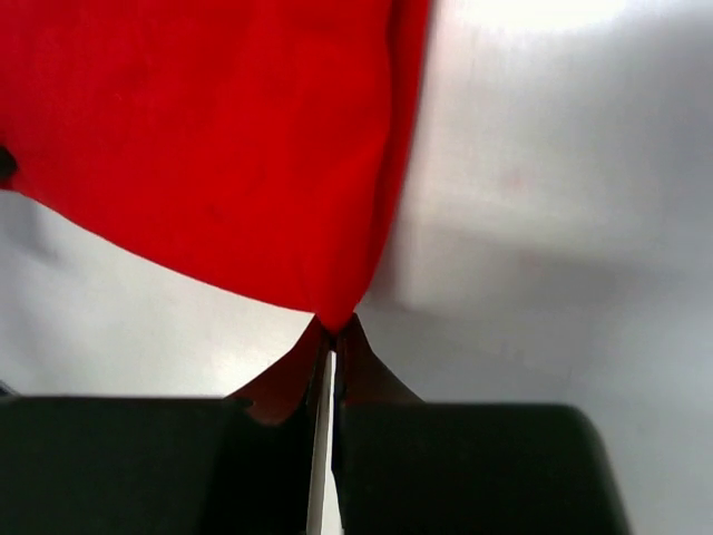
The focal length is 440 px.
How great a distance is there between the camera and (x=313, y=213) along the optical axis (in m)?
0.140

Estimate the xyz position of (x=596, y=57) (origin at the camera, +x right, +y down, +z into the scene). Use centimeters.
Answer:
(5.0, -4.6, 9.1)

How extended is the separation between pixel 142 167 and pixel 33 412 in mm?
168

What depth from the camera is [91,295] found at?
0.846 ft

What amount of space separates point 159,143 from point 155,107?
0.53 inches

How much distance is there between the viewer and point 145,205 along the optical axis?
0.188m

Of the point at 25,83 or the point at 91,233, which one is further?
the point at 91,233

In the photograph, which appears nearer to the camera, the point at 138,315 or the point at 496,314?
the point at 496,314

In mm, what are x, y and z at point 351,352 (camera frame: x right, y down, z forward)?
(-1, 19, 105)

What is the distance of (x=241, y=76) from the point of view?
5.24 inches

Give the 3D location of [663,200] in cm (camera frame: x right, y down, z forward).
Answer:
(6.7, -1.6, 9.5)

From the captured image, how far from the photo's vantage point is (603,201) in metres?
0.101

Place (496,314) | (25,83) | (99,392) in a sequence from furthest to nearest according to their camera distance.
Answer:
(99,392) → (25,83) → (496,314)

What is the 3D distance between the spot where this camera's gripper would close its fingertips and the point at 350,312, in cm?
0.8

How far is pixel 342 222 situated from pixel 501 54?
0.061 meters

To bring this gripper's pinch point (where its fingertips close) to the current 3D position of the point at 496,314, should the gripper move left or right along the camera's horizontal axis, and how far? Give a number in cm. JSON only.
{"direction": "right", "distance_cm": 4.7}

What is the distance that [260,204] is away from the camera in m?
0.152

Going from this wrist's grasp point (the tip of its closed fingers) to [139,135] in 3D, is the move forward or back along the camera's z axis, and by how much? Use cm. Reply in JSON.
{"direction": "forward", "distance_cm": 2.1}

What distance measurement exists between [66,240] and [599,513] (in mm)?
286

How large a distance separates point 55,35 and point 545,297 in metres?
0.206

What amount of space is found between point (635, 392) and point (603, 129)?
70 millimetres

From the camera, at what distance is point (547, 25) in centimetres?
9.3

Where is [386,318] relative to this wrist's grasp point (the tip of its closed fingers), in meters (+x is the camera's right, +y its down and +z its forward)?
(0.016, -0.002, 0.000)

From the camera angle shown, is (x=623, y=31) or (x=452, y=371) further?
(x=452, y=371)

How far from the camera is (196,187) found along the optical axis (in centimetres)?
16.5

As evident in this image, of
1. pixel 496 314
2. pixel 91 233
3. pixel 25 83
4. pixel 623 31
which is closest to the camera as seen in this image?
pixel 623 31

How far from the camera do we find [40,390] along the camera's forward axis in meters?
0.389
